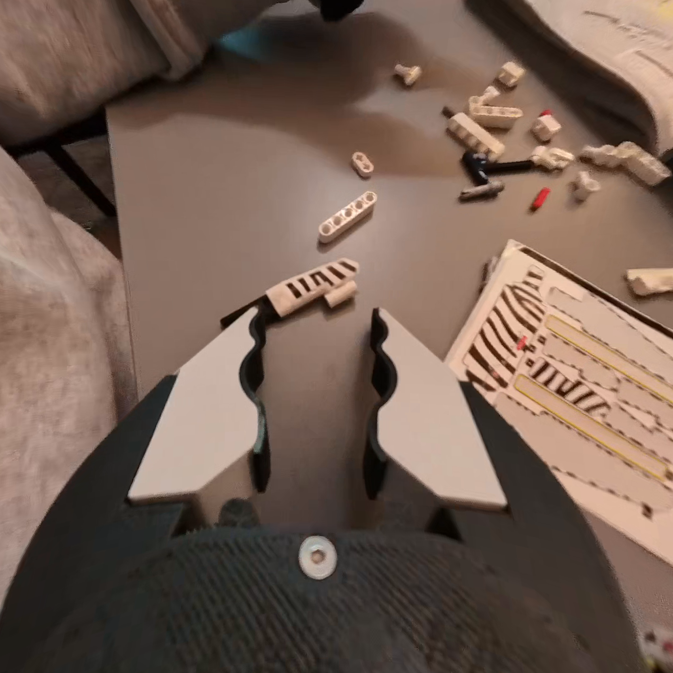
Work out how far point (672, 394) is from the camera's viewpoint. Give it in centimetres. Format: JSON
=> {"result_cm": 16.3}
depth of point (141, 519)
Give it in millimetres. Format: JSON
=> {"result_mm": 56}
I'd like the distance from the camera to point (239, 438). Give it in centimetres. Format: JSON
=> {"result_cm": 7.2}
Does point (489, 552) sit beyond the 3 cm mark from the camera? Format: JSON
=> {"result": true}
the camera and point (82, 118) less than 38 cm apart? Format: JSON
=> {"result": true}
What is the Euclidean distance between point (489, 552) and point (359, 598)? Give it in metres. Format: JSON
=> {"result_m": 0.024}
